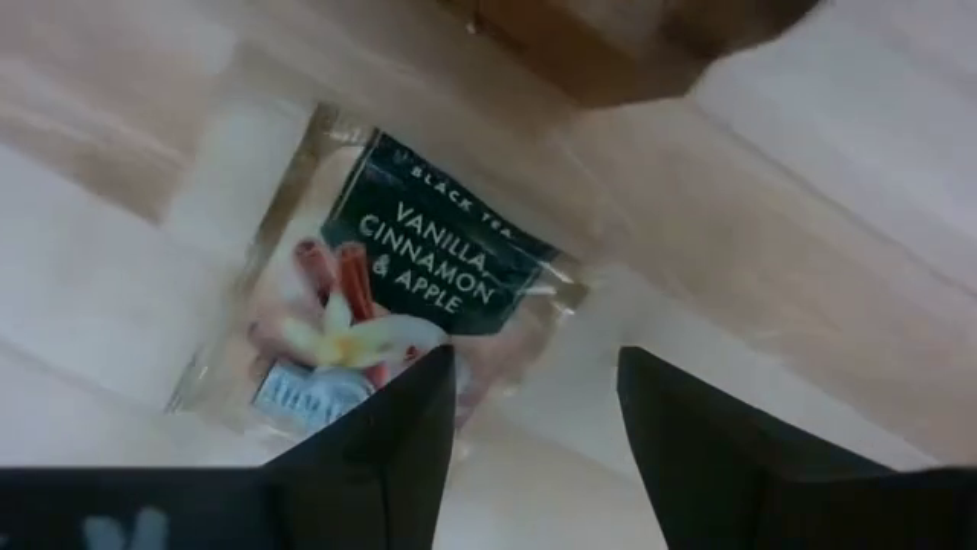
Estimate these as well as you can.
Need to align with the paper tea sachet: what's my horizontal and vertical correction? 1.2 inches left, 0.9 inches up.
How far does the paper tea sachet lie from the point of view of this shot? 3.9 inches.
